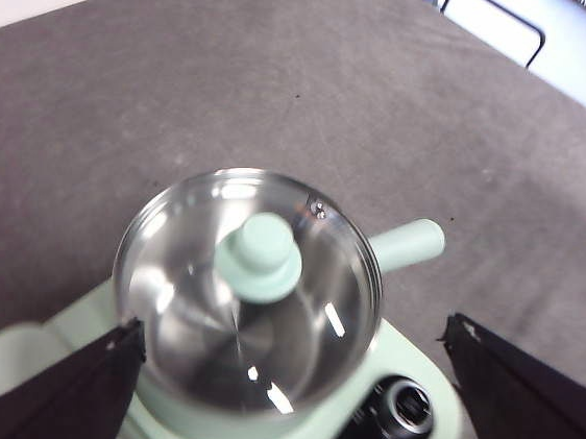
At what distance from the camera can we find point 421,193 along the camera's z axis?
0.547 metres

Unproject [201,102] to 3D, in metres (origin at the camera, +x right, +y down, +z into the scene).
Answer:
(-0.107, -0.138, 0.558)

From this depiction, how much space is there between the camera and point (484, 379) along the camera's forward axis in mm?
100

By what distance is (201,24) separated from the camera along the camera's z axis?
0.645 m

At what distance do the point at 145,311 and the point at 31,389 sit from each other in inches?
6.86

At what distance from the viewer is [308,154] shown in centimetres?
54.6

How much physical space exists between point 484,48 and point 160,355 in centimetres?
72.5

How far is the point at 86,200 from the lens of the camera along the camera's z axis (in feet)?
1.479

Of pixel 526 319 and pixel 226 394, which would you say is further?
pixel 526 319

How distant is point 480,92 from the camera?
2.254 ft

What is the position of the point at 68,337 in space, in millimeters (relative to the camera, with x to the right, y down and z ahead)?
(-146, 77, 312)

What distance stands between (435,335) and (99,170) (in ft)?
1.191

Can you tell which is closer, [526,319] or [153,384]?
[153,384]

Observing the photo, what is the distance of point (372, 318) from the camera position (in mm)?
280

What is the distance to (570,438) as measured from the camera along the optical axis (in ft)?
0.242

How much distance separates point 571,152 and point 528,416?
67.0 cm

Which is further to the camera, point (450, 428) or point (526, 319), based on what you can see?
point (526, 319)

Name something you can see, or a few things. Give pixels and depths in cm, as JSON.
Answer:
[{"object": "lid", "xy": [249, 285], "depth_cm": 25.5}]
